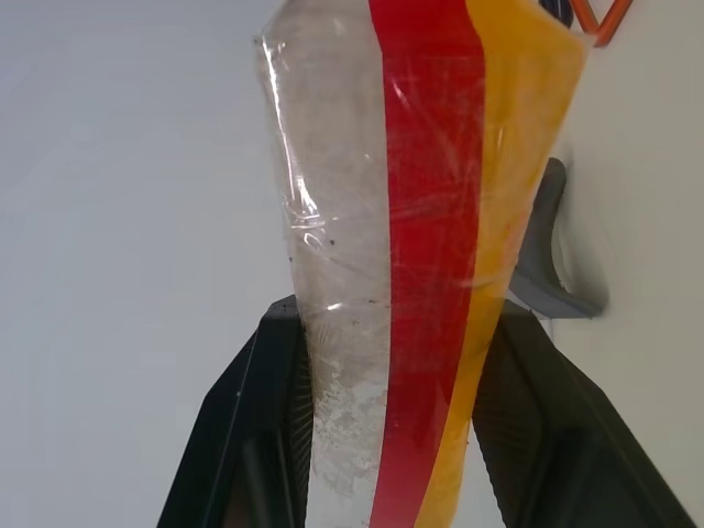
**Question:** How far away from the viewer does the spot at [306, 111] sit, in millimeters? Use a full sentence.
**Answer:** Measured from the camera, the spot at [306, 111] is 63 mm away.

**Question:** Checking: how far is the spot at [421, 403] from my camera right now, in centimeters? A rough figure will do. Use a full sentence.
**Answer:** The camera is separated from the spot at [421, 403] by 8 cm.

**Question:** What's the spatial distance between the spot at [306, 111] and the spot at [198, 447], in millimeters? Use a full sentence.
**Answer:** The vector from the spot at [306, 111] to the spot at [198, 447] has a length of 51 mm.

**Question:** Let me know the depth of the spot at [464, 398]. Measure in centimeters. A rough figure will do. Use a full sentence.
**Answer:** The depth of the spot at [464, 398] is 8 cm.

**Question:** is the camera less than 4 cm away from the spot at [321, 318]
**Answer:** No.

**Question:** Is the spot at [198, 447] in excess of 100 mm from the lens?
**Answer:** No.

